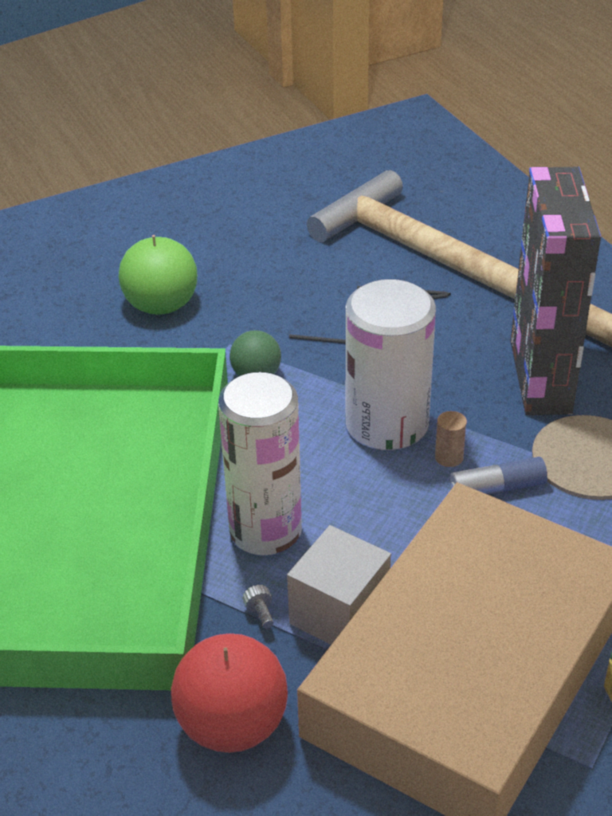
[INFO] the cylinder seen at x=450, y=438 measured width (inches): 0.8
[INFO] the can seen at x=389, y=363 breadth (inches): 2.5
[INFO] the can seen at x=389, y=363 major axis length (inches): 5.2
